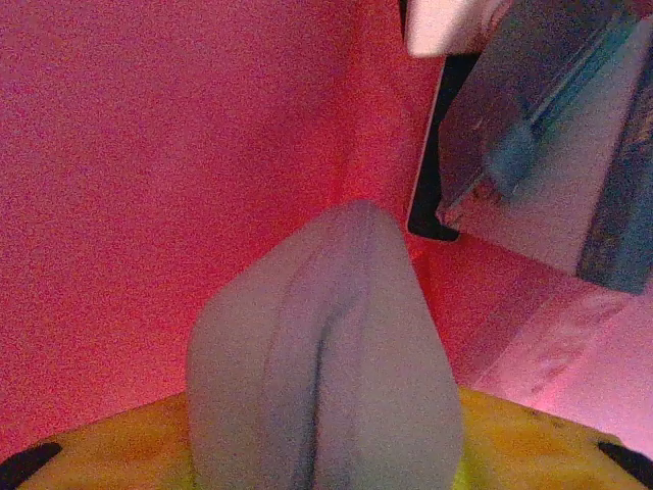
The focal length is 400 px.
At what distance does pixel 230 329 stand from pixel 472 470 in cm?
4.4

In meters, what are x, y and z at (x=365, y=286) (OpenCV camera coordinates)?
(0.007, 0.007, 0.073)

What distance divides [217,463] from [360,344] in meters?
0.027

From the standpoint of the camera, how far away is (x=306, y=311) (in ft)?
0.210

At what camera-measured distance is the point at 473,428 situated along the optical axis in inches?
2.68

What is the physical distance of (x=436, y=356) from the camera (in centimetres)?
6.7

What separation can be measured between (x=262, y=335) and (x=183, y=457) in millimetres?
23

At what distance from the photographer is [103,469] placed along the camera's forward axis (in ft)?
0.198

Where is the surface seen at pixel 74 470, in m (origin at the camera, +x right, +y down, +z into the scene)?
(-0.038, 0.033, 0.059)

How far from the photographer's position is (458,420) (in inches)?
2.43

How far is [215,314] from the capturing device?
0.222 feet

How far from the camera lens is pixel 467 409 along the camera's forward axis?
0.243ft

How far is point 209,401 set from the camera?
6.2 cm

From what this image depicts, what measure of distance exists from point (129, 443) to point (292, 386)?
0.039 meters
